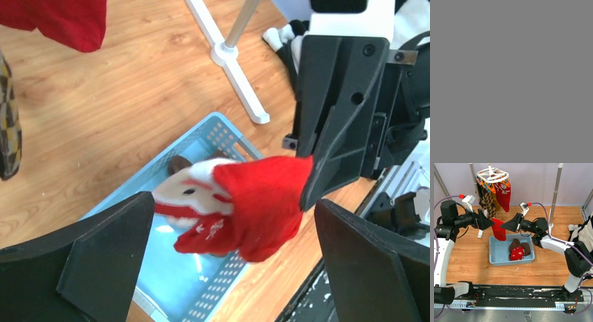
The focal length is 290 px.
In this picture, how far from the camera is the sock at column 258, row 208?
0.149m
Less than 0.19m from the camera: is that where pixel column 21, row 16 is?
No
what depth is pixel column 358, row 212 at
0.672m
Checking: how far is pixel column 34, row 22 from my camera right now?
0.322m
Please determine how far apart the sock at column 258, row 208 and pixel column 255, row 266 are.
0.408m
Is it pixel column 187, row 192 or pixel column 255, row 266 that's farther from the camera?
Pixel column 255, row 266
